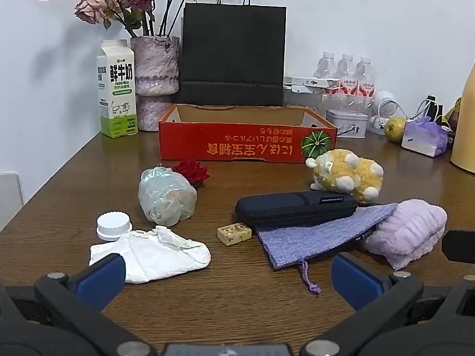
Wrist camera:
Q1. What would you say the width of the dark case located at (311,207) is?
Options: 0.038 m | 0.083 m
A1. 0.038 m

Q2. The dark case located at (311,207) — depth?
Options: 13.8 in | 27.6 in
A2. 13.8 in

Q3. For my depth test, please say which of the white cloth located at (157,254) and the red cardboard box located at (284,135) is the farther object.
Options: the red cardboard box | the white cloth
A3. the red cardboard box

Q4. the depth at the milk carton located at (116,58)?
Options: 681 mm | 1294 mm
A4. 681 mm

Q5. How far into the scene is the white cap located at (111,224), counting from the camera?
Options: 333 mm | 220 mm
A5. 333 mm

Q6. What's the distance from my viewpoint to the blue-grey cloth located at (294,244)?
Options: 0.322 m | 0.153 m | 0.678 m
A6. 0.322 m

